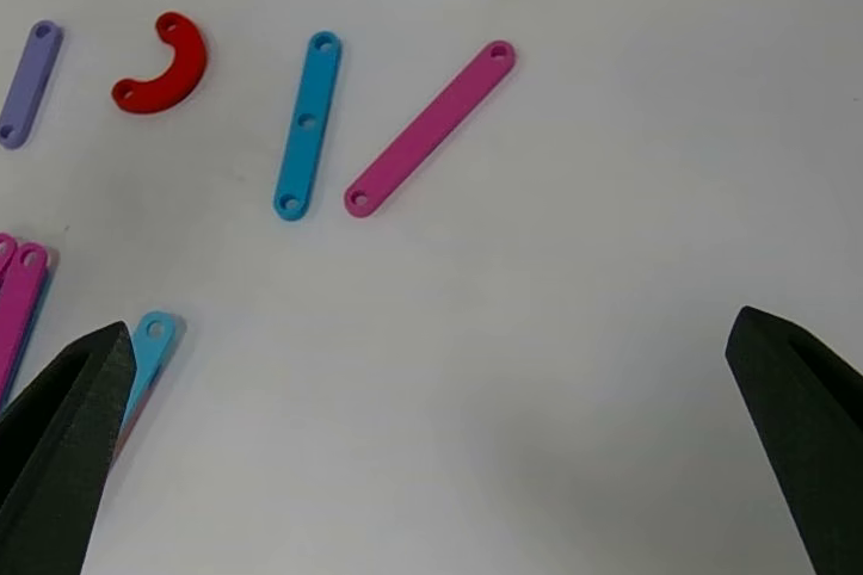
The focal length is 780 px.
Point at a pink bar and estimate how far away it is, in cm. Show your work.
Position in the image: (480, 76)
Edge pixels: (350, 211), (510, 45)
Apparent span = √((510 - 350)² + (211 - 45)²) = 231 px
Real span ≈ 12.9 cm
Depth = focal length · real span / apparent span = 780 · 12.9 / 231 = 43.6 cm
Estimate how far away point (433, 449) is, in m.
0.371
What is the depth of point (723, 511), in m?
0.342
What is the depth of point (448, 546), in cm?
35.6
